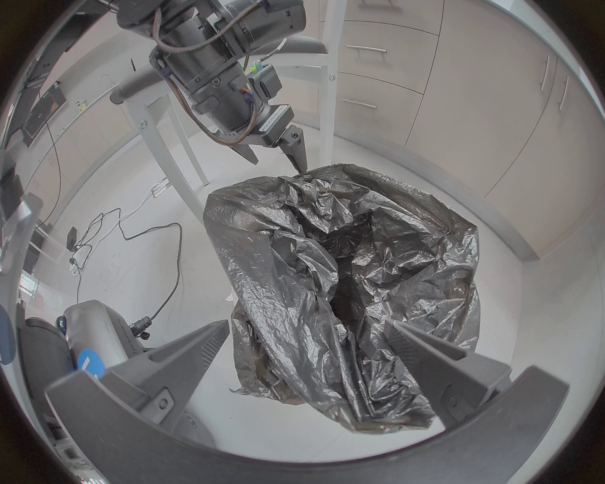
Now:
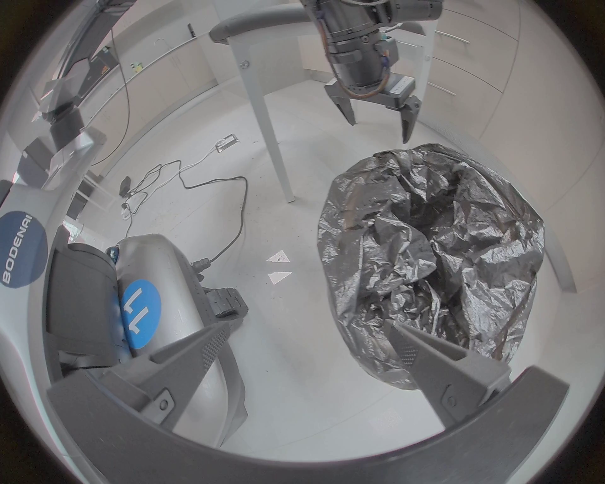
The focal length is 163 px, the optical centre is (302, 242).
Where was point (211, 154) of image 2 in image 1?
[147, 199]
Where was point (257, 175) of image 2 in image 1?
[190, 220]
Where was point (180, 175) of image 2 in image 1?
[120, 224]
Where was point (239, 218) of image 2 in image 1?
[176, 268]
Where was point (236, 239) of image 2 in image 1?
[175, 290]
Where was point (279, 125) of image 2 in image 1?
[211, 163]
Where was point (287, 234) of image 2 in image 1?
[222, 279]
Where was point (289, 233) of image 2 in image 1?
[223, 278]
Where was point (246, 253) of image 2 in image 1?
[187, 304]
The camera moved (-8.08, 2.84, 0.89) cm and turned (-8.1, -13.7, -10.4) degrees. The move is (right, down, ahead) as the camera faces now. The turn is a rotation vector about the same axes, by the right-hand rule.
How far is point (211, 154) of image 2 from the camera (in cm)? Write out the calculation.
In image 1: (147, 199)
Lens distortion: too large to triangulate
Estimated depth: about 70.9 cm
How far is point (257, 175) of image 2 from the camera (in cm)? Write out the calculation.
In image 1: (190, 220)
Lens distortion: too large to triangulate
Estimated depth: about 57.1 cm
